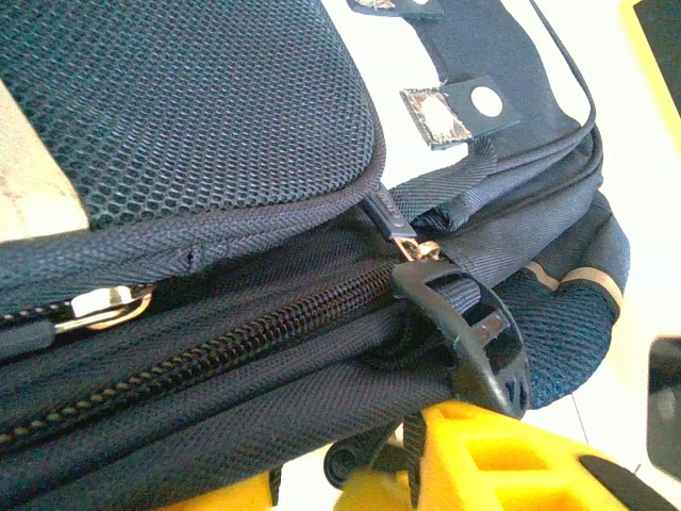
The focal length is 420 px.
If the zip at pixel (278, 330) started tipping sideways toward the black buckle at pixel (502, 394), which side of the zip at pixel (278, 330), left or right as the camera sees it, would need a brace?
Right
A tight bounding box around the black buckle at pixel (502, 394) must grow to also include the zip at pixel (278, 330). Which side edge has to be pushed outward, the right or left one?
Left
